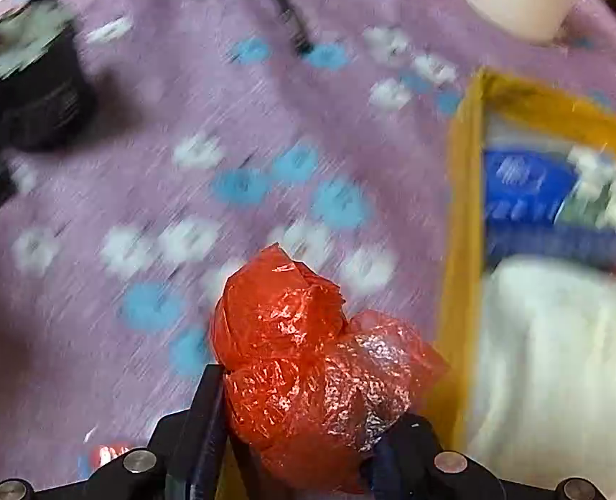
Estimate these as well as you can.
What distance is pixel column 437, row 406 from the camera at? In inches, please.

4.6 inches

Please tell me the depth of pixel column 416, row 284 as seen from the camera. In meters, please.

0.169 meters

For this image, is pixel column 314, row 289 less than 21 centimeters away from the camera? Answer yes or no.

yes

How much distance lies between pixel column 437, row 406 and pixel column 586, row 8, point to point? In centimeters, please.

44.7 centimeters

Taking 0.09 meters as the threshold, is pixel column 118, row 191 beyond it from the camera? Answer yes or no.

yes

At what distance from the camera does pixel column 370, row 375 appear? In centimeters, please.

9.0 centimeters

